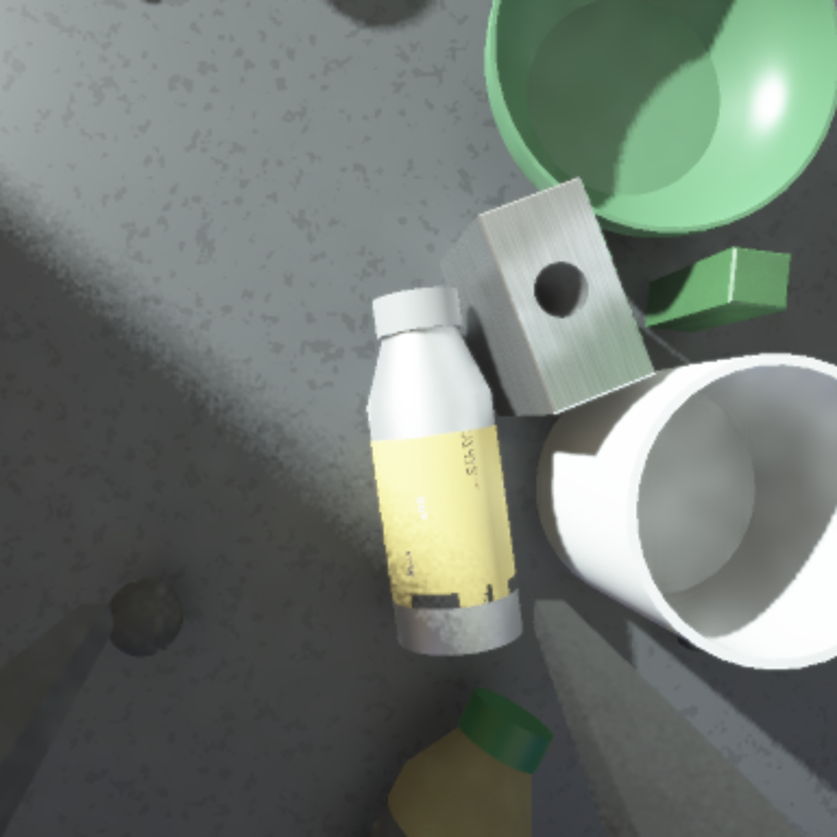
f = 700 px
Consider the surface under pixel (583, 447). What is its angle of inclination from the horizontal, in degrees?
90°
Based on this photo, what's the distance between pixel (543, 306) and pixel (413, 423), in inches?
2.7 in
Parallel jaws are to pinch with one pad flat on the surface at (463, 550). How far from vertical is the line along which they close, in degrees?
2°
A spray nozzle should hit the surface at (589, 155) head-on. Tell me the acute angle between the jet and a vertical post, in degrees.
0°
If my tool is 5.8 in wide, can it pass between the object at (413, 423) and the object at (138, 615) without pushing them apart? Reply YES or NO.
NO
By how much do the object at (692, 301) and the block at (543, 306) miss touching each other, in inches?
1.3 in
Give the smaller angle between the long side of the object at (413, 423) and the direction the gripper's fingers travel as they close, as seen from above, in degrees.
83°
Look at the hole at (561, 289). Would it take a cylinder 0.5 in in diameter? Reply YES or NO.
YES
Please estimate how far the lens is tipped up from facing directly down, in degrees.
9°
